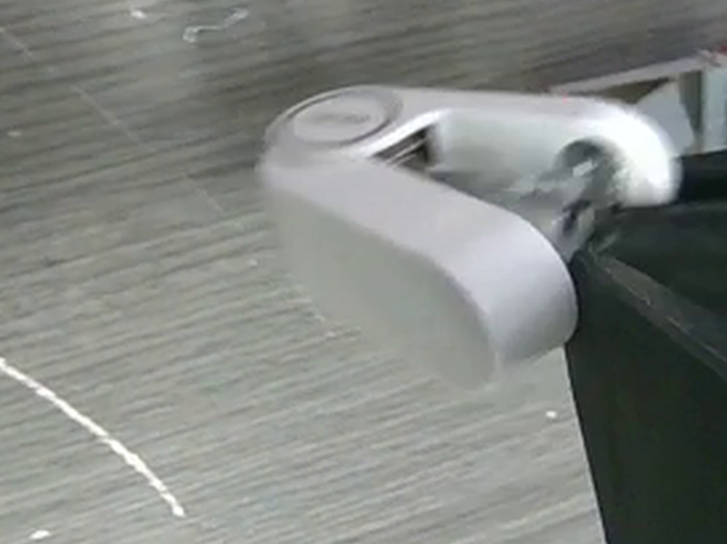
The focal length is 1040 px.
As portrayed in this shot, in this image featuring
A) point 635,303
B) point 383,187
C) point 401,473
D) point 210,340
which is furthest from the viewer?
point 401,473

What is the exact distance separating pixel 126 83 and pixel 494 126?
74mm

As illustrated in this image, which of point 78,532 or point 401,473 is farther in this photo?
point 401,473

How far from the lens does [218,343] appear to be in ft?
0.74

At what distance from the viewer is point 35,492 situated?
220 millimetres

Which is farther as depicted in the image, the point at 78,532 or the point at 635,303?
the point at 78,532

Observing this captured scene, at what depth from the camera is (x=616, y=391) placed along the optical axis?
131 millimetres

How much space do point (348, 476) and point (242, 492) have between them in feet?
0.09

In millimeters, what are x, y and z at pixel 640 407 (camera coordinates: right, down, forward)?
(31, 15, 123)

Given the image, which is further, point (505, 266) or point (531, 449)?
point (531, 449)

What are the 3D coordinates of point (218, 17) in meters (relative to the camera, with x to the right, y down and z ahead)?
(-0.028, -0.050, 0.200)

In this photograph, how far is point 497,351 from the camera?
5.72 inches

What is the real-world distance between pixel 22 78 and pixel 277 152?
54 millimetres

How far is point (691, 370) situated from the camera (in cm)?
10.9

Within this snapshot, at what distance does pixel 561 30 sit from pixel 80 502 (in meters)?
0.15

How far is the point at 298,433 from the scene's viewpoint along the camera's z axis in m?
0.24

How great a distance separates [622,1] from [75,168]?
0.415 feet

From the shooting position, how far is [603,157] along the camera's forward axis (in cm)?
16.4

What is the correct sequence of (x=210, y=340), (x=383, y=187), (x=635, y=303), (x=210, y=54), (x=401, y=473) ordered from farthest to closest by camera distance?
(x=401, y=473)
(x=210, y=340)
(x=210, y=54)
(x=383, y=187)
(x=635, y=303)

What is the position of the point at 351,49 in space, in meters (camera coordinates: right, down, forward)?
(-0.003, -0.046, 0.213)

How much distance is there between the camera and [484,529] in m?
0.27

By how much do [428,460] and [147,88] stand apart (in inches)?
4.51

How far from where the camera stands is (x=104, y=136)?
19.9 centimetres
